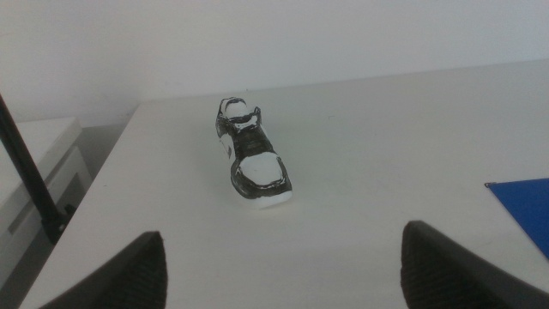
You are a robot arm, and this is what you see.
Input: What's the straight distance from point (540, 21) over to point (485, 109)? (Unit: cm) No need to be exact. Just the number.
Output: 21
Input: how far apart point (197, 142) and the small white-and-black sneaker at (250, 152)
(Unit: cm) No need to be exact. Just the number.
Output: 16
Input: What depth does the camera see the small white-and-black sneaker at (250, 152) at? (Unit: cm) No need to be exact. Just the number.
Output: 38
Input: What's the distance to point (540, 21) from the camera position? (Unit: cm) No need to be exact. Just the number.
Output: 61
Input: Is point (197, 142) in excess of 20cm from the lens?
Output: Yes.
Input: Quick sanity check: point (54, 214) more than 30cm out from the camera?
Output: Yes.
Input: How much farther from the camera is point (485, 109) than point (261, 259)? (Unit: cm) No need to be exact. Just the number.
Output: 21
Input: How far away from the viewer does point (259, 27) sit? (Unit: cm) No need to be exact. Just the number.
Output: 60
